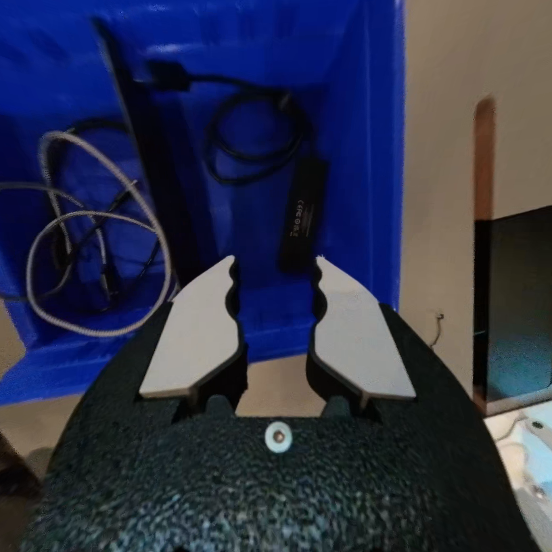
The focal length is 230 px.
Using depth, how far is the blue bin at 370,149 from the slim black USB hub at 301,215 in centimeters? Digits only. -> 8.4
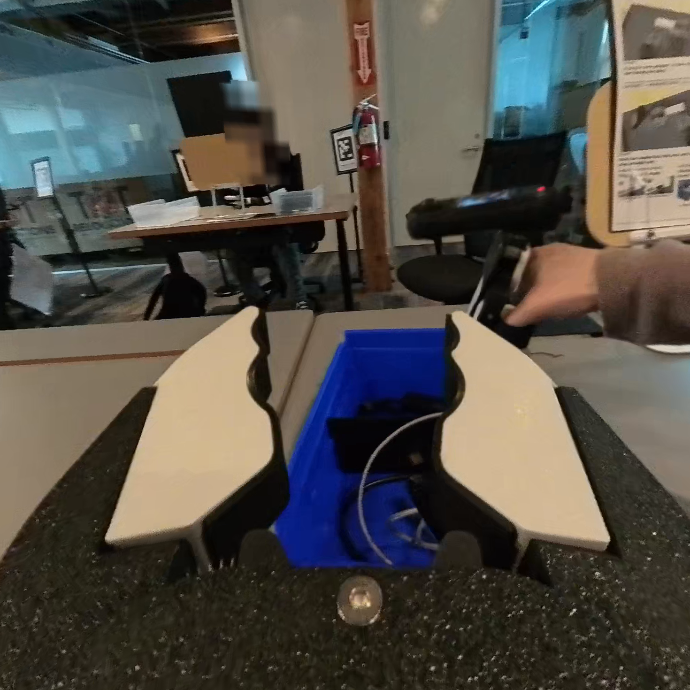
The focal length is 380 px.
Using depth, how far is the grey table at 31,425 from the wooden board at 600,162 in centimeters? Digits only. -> 89.7
